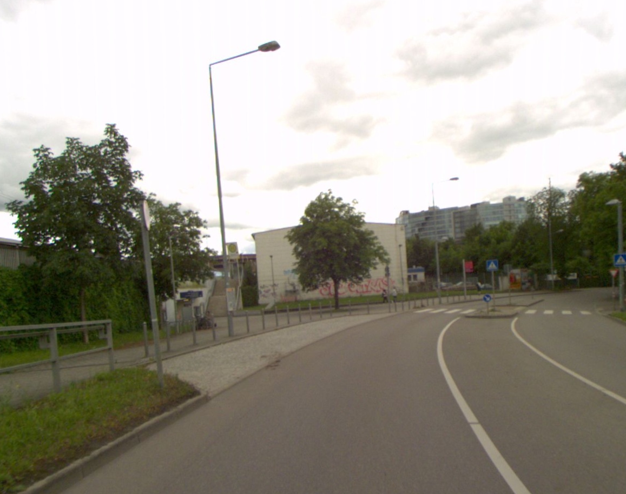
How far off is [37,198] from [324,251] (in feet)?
86.7

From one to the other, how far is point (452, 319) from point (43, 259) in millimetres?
18773

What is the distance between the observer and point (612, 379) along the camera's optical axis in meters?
8.69

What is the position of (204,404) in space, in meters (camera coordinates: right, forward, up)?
(-1.59, 7.16, -2.33)

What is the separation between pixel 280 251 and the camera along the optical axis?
198 feet

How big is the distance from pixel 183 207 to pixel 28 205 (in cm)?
1391

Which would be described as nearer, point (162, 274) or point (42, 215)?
point (42, 215)

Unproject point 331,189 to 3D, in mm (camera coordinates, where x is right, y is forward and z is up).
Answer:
(1856, 46126, 5099)

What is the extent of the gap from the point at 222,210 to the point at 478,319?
14.0 meters

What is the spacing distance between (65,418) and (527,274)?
68.9 m

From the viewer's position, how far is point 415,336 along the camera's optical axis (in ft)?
56.2

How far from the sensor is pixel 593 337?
51.3ft

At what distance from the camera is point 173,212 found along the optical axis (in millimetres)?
32094

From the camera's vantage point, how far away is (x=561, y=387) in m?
8.04

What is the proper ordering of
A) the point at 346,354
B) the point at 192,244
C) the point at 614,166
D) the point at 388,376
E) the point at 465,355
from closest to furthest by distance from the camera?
1. the point at 388,376
2. the point at 465,355
3. the point at 346,354
4. the point at 192,244
5. the point at 614,166

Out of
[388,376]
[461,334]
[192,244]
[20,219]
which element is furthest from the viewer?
[192,244]

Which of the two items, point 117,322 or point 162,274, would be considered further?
point 162,274

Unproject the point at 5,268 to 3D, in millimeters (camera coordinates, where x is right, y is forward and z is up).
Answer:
(-11283, 18735, -875)

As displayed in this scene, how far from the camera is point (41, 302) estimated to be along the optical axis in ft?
64.6

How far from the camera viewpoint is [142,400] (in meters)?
6.87

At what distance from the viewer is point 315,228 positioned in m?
43.8

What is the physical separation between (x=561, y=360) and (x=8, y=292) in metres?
17.5
